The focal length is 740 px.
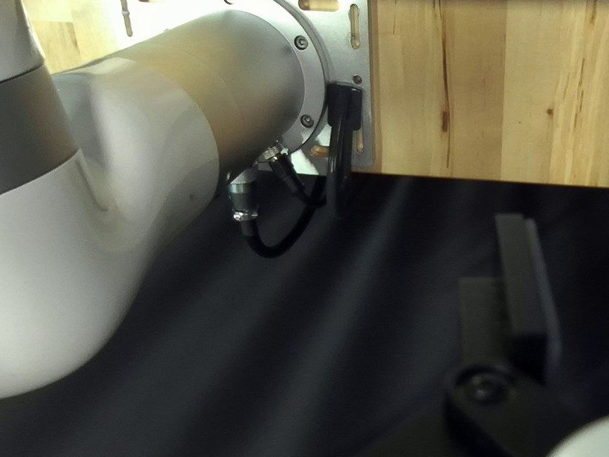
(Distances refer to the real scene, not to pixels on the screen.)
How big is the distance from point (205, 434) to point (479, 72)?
368mm

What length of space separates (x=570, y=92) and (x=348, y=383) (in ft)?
1.106

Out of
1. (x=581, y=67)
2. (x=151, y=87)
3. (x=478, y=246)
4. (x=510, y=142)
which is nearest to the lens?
(x=151, y=87)

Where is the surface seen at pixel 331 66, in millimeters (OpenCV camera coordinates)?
(20, -113, 526)

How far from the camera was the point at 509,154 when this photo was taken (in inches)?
20.23

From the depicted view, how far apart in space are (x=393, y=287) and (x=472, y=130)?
0.329m

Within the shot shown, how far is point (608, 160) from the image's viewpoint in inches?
19.32

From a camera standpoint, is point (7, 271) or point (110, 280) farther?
point (110, 280)

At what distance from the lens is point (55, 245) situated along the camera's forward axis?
0.299 metres

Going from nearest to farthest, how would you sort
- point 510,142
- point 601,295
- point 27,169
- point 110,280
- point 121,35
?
point 27,169 → point 110,280 → point 510,142 → point 121,35 → point 601,295

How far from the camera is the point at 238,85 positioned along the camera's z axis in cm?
43.4

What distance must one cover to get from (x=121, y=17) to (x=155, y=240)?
27.2 centimetres

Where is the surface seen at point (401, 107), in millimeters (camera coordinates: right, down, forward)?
(69, -86, 525)

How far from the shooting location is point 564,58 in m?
0.472

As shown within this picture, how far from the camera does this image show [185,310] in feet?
2.596

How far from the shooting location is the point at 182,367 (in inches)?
27.86

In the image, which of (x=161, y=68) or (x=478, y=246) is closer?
(x=161, y=68)

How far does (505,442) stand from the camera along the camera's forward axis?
0.090 m

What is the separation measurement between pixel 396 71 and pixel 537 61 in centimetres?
9.7

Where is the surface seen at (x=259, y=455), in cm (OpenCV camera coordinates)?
(-3.5, 18.3, 60.5)

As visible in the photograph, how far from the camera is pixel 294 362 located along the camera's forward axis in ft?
2.316

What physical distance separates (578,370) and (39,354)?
0.486 meters

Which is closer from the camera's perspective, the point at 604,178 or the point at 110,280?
the point at 110,280
